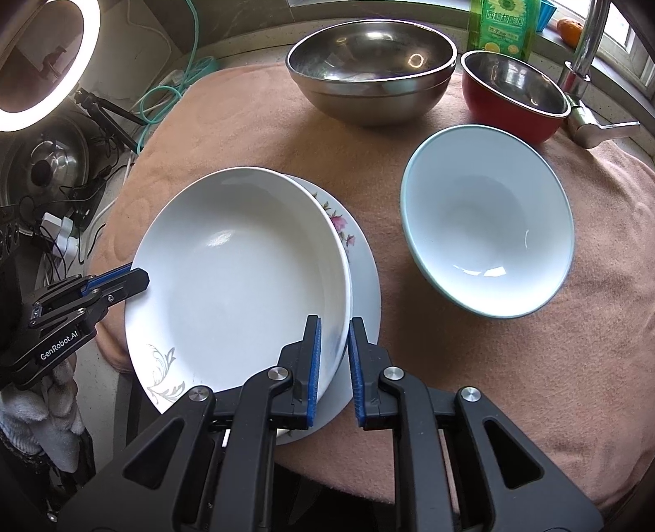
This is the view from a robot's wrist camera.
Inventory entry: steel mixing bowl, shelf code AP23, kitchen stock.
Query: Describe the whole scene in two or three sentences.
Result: Several bowls and plates rest on a pinkish-brown towel spread over a surface beside a faucet and a window. Black gripper jaws with blue edges reach in from the bottom around the rim of a large white dish, and another black gripper is visible at the left. A lit ring, some cables and a metal lid are also on the left side.
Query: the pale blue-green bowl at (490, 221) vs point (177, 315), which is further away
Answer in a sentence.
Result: It's point (177, 315).
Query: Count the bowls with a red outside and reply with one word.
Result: One
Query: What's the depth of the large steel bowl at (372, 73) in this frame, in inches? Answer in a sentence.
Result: It's about 7.3 inches away.
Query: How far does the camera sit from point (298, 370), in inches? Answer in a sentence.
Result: It's 3.2 inches away.
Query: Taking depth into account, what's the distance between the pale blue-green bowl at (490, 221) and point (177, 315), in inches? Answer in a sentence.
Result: I get 9.1 inches.
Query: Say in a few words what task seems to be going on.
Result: Handling dishes on a towel
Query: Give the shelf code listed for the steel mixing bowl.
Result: AP23
